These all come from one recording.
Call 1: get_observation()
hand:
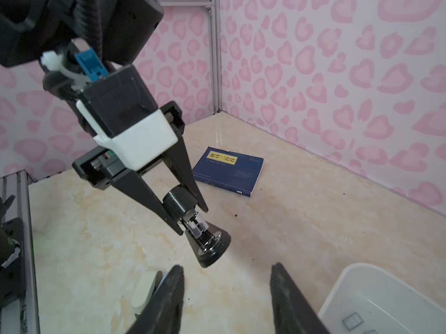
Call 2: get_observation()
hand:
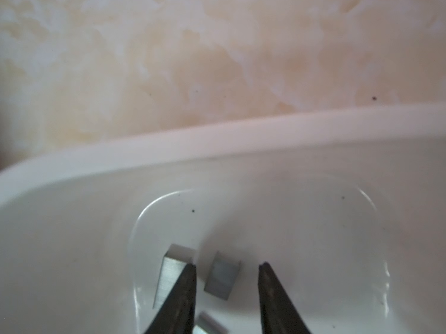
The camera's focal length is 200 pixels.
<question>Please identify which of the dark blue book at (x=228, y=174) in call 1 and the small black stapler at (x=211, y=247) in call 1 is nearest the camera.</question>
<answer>small black stapler</answer>
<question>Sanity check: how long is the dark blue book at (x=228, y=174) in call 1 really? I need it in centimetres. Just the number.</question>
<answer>18.2</answer>
